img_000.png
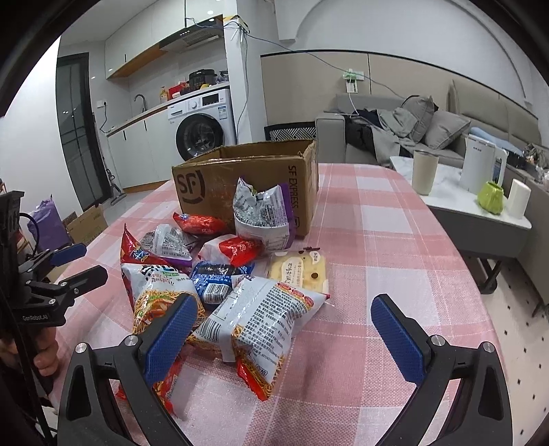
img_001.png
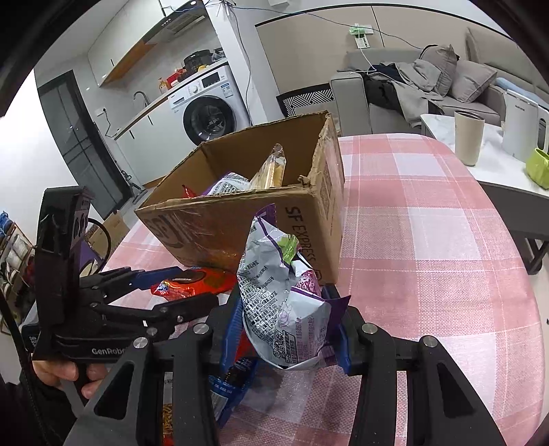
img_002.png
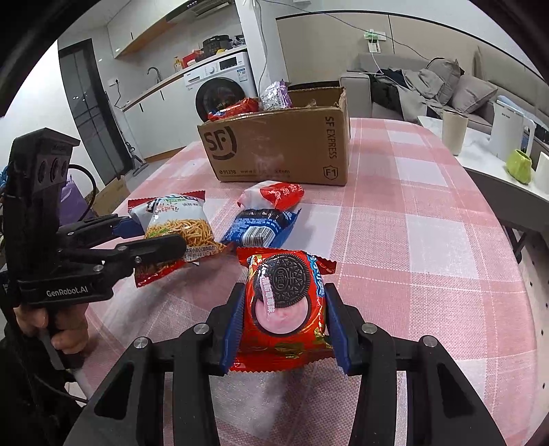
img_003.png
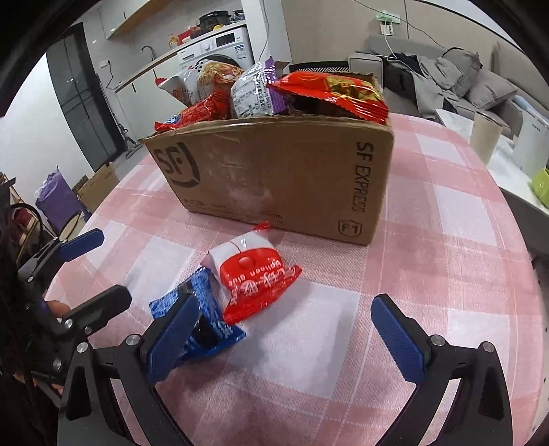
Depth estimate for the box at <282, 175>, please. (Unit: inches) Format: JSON {"result_in": 5.9}
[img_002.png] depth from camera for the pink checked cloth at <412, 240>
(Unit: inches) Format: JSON {"result_in": 7.8}
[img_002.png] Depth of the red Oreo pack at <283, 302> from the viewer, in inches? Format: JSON {"result_in": 4.0}
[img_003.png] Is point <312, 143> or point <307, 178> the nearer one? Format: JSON {"result": "point <312, 143>"}
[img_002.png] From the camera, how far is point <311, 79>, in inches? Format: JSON {"result_in": 70.0}
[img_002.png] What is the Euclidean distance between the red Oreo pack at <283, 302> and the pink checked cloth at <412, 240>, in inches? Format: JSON {"result_in": 6.7}
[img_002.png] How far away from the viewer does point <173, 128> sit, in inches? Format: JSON {"result_in": 78.9}
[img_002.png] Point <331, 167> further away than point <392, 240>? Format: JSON {"result": true}
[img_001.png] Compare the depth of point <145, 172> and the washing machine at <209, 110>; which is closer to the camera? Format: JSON {"result": "washing machine at <209, 110>"}
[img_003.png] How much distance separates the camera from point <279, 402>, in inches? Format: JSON {"result_in": 4.4}
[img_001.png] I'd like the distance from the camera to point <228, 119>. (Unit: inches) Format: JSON {"result_in": 61.2}
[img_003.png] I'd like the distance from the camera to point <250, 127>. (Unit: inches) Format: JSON {"result_in": 4.8}
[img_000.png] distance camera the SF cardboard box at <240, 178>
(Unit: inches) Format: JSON {"result_in": 10.1}
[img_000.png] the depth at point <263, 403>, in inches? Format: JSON {"result_in": 5.2}
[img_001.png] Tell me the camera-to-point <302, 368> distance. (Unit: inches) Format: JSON {"result_in": 3.6}
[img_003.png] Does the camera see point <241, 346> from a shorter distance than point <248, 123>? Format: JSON {"result": false}
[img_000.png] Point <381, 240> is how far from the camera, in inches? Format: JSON {"result_in": 11.4}
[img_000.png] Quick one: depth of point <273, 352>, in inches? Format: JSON {"result_in": 5.2}
